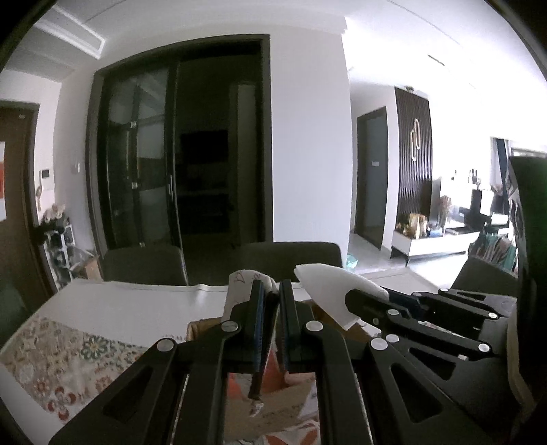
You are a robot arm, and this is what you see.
- Let me know the depth of pixel (400, 85).
- Around 184 cm
- Say the depth of pixel (254, 108).
- Around 140 cm
- Please tell me the depth of pixel (375, 216) as seen from the camera.
- Around 312 cm
- From where this photo was taken, how far away is pixel (176, 229)?
- Around 154 cm
